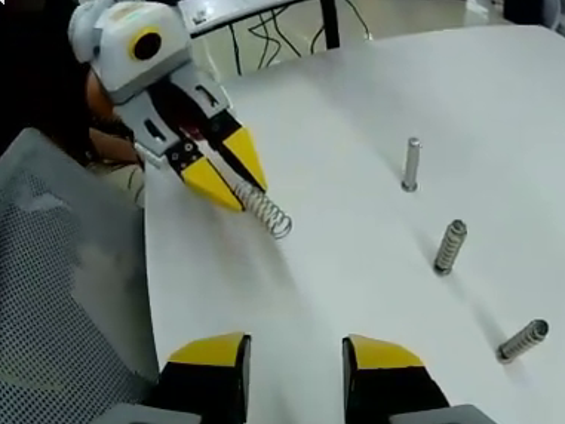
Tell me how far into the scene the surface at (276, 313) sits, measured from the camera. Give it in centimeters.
The depth is 23.9 cm.

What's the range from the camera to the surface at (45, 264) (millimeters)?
Its depth is about 208 mm.

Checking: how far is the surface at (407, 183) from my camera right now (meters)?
The surface at (407, 183) sits about 0.292 m away.

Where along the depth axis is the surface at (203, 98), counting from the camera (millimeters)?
Its depth is about 227 mm.

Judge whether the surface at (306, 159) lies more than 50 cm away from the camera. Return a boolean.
false

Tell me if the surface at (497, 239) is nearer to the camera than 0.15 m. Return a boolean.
false

